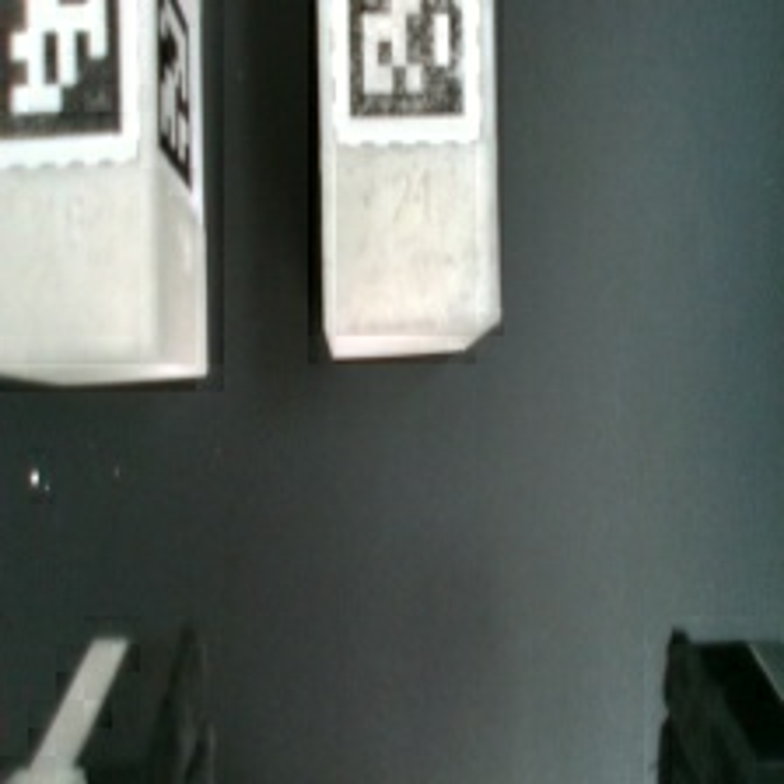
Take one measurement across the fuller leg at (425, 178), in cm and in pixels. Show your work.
Physical span ~ 3.0 cm
Endpoints: (321, 180), (496, 178)
Span in the image = sqrt((496 - 321)**2 + (180 - 178)**2) = 175 px
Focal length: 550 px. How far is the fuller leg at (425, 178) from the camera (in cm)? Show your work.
Depth = focal length * physical span / span in the image = 550 * 3.0 / 175 = 9.4 cm
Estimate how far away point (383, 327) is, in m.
0.094
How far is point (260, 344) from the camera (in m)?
0.121
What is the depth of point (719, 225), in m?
0.131
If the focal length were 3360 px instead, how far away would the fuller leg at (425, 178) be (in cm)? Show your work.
Depth = focal length * physical span / span in the image = 3360 * 3.0 / 175 = 57.6 cm
